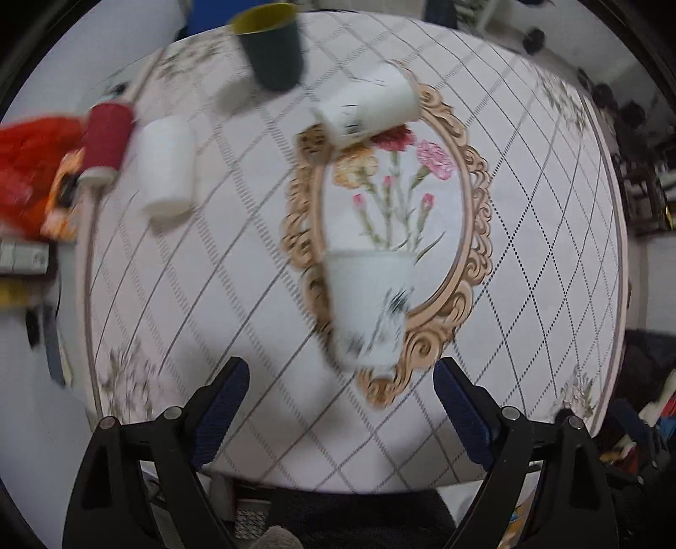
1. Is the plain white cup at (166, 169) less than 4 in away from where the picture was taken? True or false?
false
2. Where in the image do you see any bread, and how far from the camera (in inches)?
I can't tell, because I don't see any bread.
